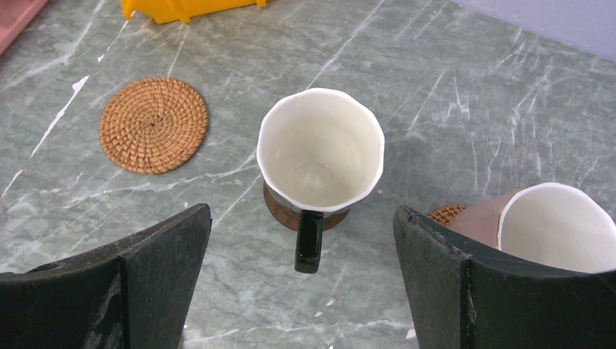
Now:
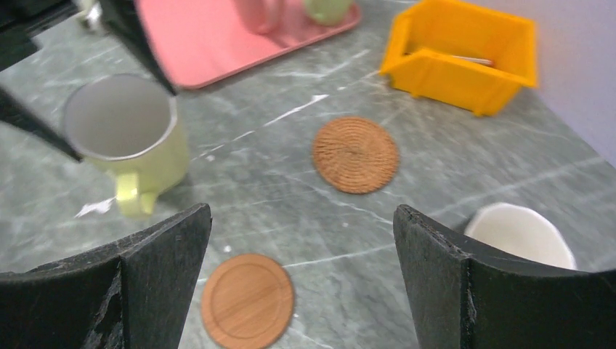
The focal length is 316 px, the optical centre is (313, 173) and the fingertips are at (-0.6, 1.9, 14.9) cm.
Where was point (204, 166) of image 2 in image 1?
out of view
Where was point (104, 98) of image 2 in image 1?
out of view
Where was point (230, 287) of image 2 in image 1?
out of view
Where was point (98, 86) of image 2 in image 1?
out of view
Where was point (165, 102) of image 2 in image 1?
out of view
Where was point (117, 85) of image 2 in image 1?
out of view
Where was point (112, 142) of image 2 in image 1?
out of view
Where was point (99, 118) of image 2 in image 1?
out of view
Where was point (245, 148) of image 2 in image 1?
[24, 194]
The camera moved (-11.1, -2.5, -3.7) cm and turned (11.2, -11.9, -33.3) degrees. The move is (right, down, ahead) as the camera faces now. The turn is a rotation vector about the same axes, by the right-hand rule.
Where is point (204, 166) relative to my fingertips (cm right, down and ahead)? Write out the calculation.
Match in image 1: out of view, so can't triangulate
Depth by eye ≈ 37.2 cm
Right of the camera = (x - centre x) × depth / focal length = (204 - 313) × 37.2 / 316 = -12.8 cm
Down from the camera = (y - centre y) × depth / focal length = (166 - 173) × 37.2 / 316 = -0.8 cm
Offset = (right, down, depth) - fingertips = (-12.8, -0.8, 37.2) - (-0.6, 1.9, 14.9) = (-12.2, -2.7, 22.3) cm
Between the fingers? no
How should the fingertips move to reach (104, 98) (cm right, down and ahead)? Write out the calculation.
Match in image 1: out of view, so can't triangulate
Depth by eye ≈ 26.0 cm
Right of the camera ≈ -17.5 cm
Down from the camera ≈ -6.2 cm
Offset = (right, down, depth) - fingertips = (-17.5, -6.2, 26.0) - (-0.6, 1.9, 14.9) = (-16.9, -8.1, 11.1) cm
Between the fingers? no
